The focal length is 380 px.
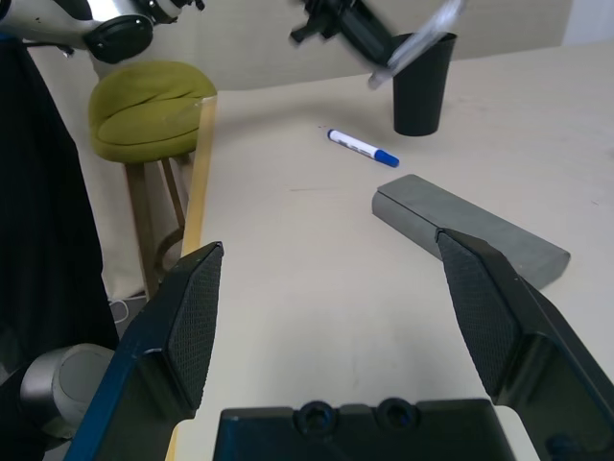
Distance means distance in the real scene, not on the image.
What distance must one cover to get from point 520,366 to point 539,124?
0.55 m

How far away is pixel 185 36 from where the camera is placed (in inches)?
41.94

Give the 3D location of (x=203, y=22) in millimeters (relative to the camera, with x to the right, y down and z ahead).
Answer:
(-280, -583, 1049)

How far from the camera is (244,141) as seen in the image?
575mm

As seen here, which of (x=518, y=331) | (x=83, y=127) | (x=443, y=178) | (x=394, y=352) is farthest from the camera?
(x=83, y=127)

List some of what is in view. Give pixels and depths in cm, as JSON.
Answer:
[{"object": "black cup", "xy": [422, 83], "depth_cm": 48.7}]

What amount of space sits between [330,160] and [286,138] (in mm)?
106

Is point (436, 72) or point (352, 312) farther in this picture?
point (436, 72)

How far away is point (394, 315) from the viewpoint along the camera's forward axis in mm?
278

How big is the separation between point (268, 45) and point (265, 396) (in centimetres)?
107.3

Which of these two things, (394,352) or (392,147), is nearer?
(394,352)

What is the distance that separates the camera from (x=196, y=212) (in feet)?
1.38

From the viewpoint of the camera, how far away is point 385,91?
70.7cm

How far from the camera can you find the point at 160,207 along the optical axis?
49.14 inches

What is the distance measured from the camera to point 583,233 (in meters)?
0.33

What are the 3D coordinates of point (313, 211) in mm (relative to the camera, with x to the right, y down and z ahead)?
(10, -20, 401)

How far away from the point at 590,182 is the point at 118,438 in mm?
474

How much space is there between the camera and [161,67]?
3.493 feet
